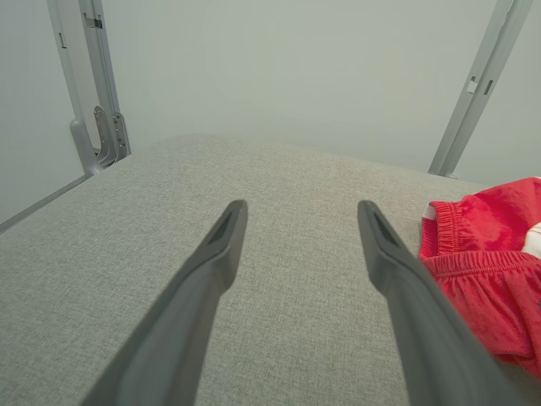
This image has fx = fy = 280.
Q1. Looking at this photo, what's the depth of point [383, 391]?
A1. 6.8 inches

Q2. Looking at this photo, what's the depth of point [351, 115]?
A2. 26.5 inches

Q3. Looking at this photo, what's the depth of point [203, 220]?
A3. 11.0 inches

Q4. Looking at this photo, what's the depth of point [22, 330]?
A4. 7.4 inches

